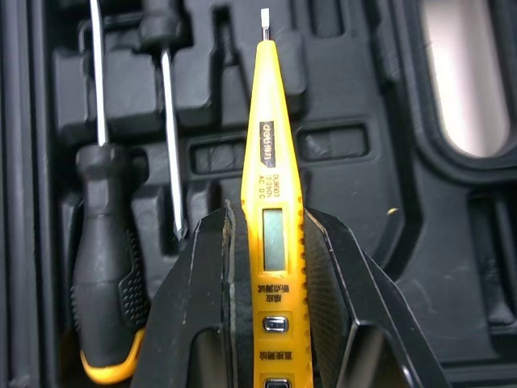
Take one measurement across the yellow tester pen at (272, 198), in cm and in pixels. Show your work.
Real size ~ 1.8 cm
Endpoints: (242, 201), (301, 197)
Size in pixels = sqrt((301 - 242)**2 + (201 - 197)**2) = 59 px
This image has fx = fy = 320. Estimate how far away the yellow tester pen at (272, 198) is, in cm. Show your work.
Depth = focal length * real size / size in pixels = 320 * 1.8 / 59 = 9.8 cm
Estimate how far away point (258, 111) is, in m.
0.101
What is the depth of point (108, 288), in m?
0.100
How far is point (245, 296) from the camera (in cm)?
6.6
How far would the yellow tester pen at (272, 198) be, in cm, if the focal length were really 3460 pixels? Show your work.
Depth = focal length * real size / size in pixels = 3460 * 1.8 / 59 = 105.6 cm
